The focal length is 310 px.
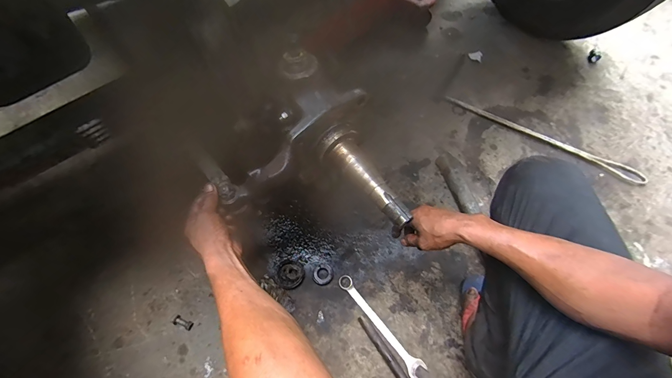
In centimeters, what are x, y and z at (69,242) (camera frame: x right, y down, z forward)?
(-70.8, 14.1, 81.2)

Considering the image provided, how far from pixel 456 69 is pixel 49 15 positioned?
3.596 feet

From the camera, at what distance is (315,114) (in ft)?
1.185

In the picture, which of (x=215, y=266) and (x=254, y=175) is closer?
(x=215, y=266)

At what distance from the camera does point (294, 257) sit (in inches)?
31.22

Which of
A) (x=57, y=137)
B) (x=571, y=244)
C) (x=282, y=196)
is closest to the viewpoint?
(x=571, y=244)

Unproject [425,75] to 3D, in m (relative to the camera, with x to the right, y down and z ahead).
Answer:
(0.317, -0.402, 1.083)

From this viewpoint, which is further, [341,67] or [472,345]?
[341,67]

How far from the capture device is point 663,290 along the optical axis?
32.0cm

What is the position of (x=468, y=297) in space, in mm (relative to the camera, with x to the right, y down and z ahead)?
(319, 260, 737)

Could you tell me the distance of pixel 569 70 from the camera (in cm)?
113.4

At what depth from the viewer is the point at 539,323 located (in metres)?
0.425

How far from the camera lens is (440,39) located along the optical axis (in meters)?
1.172

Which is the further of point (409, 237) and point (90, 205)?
point (90, 205)

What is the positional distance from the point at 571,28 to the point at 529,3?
0.173 meters

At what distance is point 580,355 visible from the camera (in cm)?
37.5

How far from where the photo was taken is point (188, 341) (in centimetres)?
69.6

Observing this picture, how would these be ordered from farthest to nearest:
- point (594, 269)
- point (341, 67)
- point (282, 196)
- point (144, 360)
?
point (341, 67)
point (282, 196)
point (144, 360)
point (594, 269)

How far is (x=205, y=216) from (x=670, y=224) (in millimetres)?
1185

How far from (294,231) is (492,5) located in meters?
1.227

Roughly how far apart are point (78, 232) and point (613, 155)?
5.197 ft

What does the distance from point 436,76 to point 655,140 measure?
71.8 centimetres

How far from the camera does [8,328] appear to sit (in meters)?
0.663
